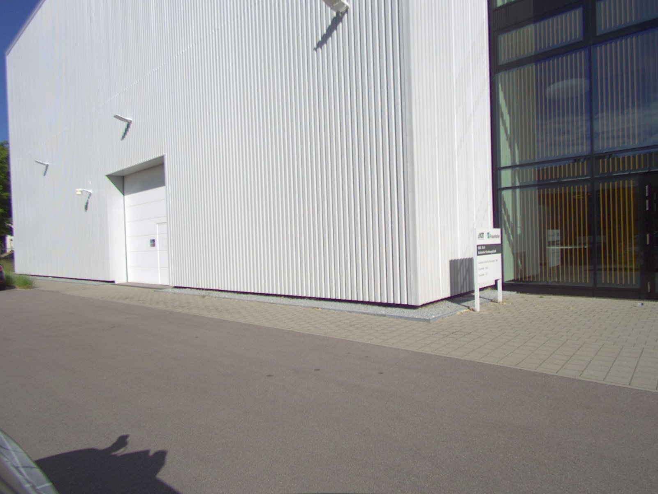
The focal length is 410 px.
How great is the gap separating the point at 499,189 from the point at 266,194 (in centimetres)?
577

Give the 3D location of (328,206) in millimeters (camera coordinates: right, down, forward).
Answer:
(-11, -855, 8842)

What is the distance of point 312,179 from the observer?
29.9 ft

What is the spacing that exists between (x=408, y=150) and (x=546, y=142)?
4.23 metres

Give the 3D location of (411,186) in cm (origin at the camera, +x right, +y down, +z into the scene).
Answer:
(150, -108, 743)

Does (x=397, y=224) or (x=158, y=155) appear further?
(x=158, y=155)

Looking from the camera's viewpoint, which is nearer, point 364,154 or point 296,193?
point 364,154

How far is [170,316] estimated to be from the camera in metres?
8.66

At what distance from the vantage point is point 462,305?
317 inches

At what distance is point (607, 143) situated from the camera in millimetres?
8533

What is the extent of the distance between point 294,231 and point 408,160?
3.29 metres

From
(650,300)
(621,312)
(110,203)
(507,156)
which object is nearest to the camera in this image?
(621,312)

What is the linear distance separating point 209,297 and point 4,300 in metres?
7.84

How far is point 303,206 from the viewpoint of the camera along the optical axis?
9.34m

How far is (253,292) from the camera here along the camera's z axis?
34.9ft

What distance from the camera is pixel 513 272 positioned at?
987cm

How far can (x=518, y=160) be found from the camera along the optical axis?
11732 mm

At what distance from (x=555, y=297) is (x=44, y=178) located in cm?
2532

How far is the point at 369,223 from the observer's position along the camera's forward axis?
8.08m

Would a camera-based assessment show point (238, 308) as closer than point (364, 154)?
No

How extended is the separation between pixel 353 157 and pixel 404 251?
2207 mm

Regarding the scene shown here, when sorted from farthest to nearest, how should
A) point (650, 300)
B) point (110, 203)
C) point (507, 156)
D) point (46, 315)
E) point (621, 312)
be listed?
point (110, 203), point (507, 156), point (46, 315), point (650, 300), point (621, 312)

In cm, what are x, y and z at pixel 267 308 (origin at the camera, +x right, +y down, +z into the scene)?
(-131, 128, 879)
